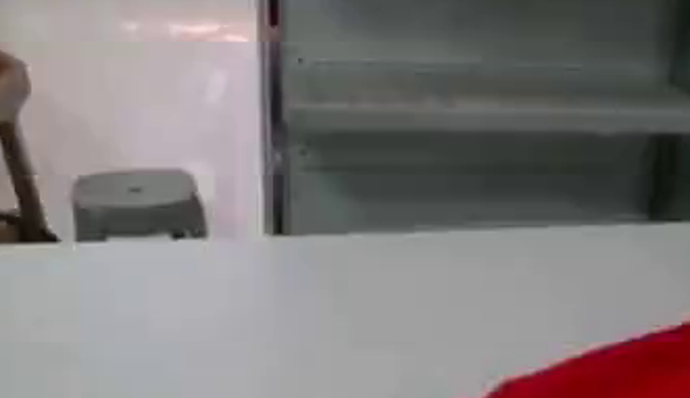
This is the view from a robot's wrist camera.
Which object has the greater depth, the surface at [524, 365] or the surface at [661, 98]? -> the surface at [661, 98]
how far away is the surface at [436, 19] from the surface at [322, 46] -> 0.25m
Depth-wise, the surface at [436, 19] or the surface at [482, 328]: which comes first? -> the surface at [482, 328]
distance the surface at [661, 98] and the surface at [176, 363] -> 1.28m
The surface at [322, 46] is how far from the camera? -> 1.49m
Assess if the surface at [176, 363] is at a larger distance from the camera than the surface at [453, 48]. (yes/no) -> no
